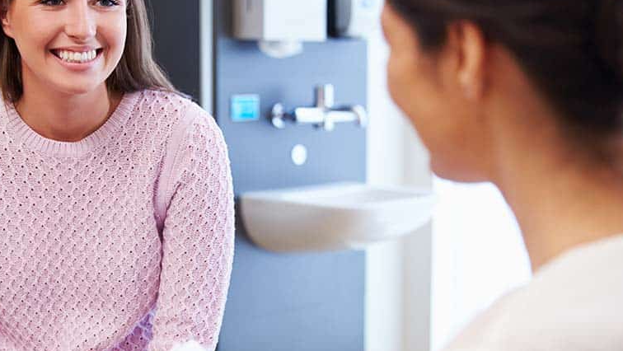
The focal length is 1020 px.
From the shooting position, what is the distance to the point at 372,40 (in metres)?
3.16

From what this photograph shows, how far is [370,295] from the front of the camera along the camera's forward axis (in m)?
3.25

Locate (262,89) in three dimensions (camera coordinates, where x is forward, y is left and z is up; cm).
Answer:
(258, 12, 22)

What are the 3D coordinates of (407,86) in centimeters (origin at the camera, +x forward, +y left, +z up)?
(74, -7, 6)

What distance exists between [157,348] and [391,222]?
116 cm

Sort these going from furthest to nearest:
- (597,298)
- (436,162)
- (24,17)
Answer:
(24,17) > (436,162) > (597,298)

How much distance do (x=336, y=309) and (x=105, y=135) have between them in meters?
1.53

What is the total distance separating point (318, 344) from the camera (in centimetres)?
281

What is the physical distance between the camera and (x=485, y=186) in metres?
3.21

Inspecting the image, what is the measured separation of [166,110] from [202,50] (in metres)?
1.00

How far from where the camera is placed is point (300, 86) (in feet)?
8.81

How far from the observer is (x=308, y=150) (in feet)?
8.97

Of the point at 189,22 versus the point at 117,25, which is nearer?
the point at 117,25

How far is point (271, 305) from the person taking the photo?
263cm

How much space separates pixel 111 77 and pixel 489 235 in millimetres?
1857

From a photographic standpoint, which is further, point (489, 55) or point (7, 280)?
point (7, 280)

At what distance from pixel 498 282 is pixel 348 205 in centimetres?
90

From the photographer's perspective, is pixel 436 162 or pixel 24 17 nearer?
pixel 436 162

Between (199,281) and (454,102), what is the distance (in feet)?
2.49

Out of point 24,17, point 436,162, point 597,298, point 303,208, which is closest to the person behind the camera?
point 597,298

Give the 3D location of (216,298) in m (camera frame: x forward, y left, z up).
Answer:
(1.43, 0.13, -0.17)

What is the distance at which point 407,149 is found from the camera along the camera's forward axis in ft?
10.9

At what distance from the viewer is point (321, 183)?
9.18 feet
